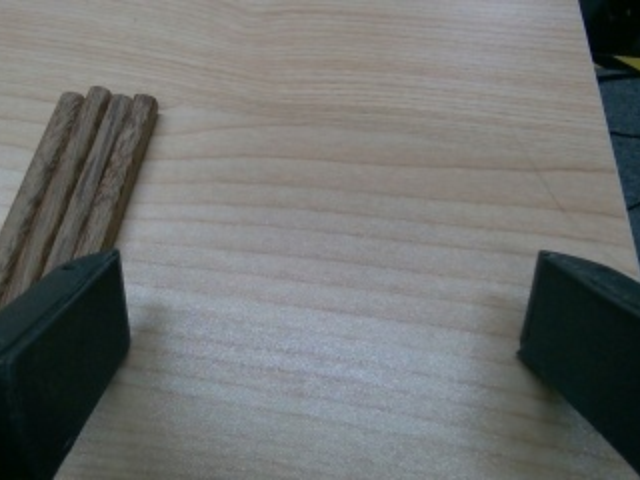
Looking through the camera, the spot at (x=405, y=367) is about 0.097 metres away.
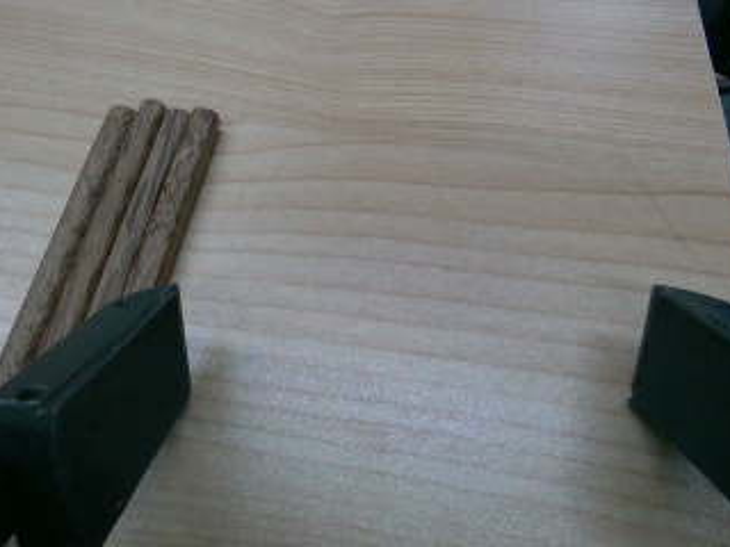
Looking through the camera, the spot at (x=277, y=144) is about 0.128 metres away.
